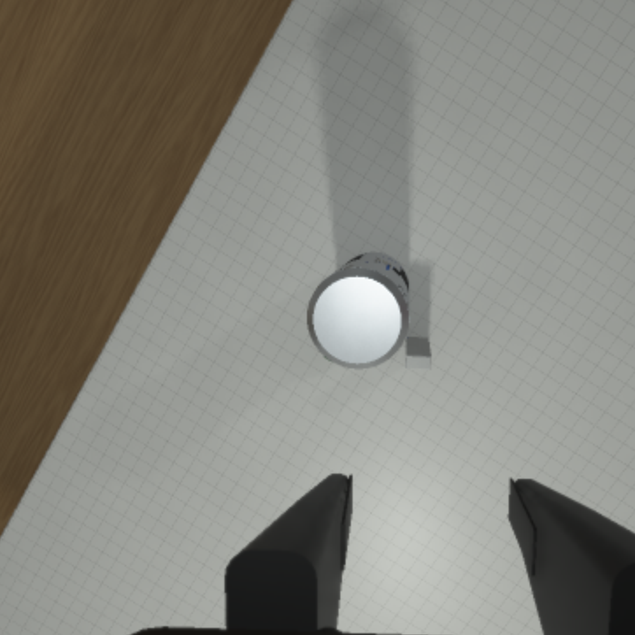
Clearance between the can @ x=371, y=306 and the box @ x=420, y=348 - 0.018 meters
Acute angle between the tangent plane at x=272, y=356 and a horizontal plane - 0°
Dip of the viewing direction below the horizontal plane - 76°
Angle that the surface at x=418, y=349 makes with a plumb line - 2°
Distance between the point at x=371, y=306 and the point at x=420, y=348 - 0.112 meters
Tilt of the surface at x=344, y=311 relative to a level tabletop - 0°
